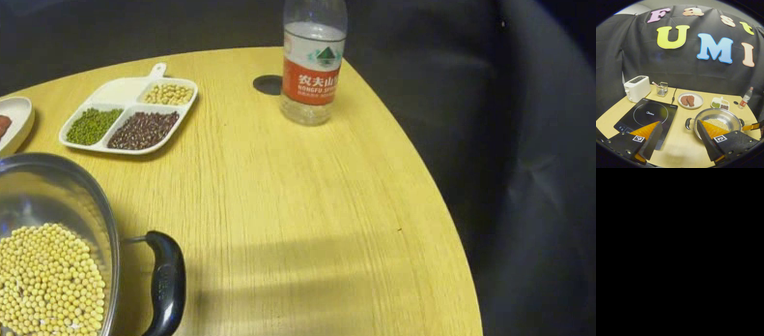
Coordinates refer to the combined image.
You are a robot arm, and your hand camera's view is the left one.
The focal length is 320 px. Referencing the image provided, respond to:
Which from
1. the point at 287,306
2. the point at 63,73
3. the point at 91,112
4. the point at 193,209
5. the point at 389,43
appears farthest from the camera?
the point at 389,43

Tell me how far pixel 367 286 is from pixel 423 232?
9.0 cm

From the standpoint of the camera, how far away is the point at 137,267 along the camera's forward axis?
216 mm

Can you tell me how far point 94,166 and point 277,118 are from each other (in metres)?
0.22

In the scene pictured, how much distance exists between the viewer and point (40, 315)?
15.9 cm

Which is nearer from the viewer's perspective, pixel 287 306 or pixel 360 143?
pixel 287 306

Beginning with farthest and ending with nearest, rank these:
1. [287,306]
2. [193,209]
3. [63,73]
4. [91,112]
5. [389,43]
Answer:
[389,43] > [63,73] > [91,112] > [193,209] > [287,306]

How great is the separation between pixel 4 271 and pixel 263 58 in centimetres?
49.7

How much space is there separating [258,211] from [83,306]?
0.18 metres

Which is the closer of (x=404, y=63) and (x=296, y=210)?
(x=296, y=210)

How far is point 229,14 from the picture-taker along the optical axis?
476 mm

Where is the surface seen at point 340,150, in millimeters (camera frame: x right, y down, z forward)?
(48, -23, 346)

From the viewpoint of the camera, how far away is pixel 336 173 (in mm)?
320

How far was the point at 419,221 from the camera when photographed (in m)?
0.29

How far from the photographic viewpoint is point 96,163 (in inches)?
11.63

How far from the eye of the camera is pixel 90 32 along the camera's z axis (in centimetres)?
41.5

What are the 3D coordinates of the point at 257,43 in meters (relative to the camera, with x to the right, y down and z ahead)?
(-0.050, -0.258, 0.528)

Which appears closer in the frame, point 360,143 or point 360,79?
point 360,143

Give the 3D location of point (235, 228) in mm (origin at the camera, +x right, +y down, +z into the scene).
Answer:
(-53, 58, 258)

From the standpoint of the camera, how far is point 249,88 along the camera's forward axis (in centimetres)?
42.0

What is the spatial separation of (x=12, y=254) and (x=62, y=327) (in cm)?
10.9

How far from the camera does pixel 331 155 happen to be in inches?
13.31

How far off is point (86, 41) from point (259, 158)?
413 mm
